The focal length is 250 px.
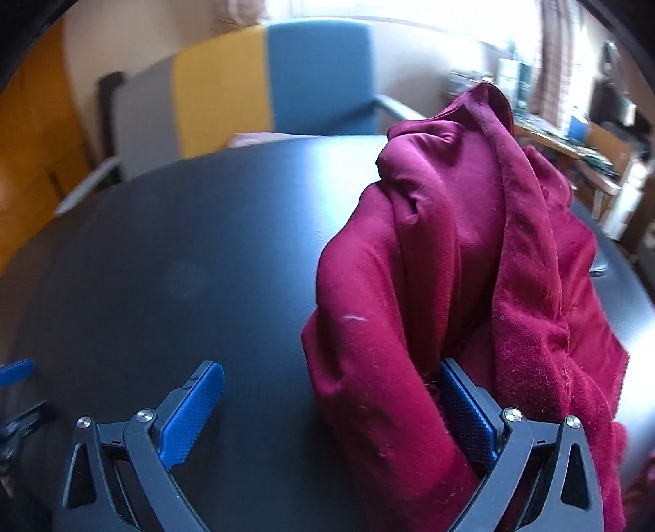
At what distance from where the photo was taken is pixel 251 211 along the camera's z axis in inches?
8.76

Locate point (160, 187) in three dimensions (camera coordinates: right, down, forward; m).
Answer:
(-0.251, -0.146, 0.297)

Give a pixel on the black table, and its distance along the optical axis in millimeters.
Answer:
[184,262], 185 millimeters

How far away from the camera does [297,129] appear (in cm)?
77.5

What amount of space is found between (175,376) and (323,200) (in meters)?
0.190

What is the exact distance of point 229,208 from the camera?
23.0 centimetres

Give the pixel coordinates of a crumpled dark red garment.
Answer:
(471, 262)

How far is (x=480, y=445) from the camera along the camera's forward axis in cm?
6.1

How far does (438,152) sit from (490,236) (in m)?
0.061

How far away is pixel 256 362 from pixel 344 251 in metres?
0.079

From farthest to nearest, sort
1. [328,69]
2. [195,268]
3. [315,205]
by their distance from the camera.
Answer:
[328,69], [315,205], [195,268]

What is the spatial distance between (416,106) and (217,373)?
50.34 inches

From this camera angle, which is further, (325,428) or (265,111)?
(265,111)

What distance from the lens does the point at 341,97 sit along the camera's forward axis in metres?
0.695

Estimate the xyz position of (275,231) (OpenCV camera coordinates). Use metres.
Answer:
(-0.043, -0.043, 0.200)

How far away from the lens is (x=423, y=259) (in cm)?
9.3

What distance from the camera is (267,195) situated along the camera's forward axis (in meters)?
0.239

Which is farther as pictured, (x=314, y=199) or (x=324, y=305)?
(x=314, y=199)

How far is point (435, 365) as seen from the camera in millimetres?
104
